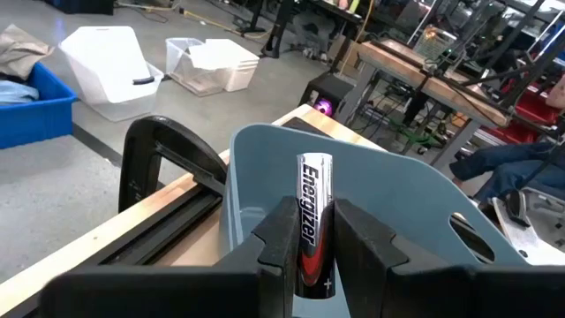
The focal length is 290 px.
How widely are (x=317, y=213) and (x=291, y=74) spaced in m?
3.269

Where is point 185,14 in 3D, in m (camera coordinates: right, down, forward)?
(-1.231, -1.817, 3.509)

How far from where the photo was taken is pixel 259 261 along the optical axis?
6.0cm

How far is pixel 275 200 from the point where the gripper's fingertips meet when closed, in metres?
0.136

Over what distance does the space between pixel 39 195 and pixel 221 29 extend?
296.1cm

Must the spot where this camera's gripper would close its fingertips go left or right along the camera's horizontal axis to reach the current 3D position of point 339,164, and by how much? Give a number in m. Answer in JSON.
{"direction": "right", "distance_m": 0.037}

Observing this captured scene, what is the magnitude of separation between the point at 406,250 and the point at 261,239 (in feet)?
0.111

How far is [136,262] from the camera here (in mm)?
166

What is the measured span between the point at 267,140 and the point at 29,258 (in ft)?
3.637

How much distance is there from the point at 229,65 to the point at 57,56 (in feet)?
3.423

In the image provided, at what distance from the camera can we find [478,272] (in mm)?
35

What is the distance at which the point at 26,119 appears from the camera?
118.8 centimetres

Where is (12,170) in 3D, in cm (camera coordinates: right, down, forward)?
(-107.5, 3.3, 111.6)

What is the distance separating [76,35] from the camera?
54.84 inches

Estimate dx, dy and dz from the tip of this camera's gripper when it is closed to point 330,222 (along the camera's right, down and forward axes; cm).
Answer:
(0.5, 0.1, -1.6)

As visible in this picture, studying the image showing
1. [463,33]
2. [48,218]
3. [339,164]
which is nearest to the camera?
[339,164]

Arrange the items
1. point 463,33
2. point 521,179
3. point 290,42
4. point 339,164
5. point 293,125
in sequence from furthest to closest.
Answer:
point 290,42
point 521,179
point 463,33
point 293,125
point 339,164

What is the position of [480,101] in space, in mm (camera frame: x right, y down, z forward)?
(945, -293, 1371)

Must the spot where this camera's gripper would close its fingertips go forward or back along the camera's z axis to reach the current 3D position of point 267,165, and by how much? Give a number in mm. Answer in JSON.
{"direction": "forward", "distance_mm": 113}

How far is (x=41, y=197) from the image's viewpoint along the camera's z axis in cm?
107.2

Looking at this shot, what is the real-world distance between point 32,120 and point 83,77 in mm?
359

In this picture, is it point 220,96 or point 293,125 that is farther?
point 220,96

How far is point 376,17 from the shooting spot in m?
3.480

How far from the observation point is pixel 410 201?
0.906 feet

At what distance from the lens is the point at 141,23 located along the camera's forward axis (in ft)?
9.096

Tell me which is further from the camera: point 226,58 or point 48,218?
point 226,58

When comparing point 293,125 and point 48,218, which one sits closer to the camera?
point 293,125
